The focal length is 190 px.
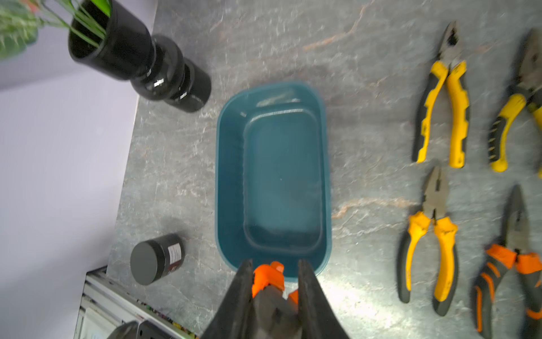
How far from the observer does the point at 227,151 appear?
1.010 ft

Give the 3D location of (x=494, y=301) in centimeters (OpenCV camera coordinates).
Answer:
(25.8, 14.8, 22.0)

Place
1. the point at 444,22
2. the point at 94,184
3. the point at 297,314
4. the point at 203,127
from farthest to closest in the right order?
1. the point at 94,184
2. the point at 203,127
3. the point at 444,22
4. the point at 297,314

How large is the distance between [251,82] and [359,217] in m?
0.286

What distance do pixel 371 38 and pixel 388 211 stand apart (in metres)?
0.245

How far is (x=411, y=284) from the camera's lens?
247 mm

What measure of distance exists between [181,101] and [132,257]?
11.01 inches

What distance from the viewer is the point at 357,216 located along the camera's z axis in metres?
0.276

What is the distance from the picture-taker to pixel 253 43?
1.209ft

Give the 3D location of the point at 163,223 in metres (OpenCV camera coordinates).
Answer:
(-0.231, 0.116, 0.404)

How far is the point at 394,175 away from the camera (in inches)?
10.44

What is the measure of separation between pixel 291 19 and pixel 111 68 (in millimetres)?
295

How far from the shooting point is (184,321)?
14.26 inches

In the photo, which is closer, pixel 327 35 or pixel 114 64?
pixel 114 64

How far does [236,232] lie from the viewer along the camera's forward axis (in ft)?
1.016

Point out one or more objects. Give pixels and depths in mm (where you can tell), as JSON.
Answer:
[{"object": "small black jar", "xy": [157, 258], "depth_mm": 323}, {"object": "orange pliers", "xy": [268, 277]}, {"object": "storage box", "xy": [228, 176], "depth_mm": 307}]

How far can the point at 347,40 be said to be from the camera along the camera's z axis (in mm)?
306

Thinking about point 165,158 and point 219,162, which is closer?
point 219,162
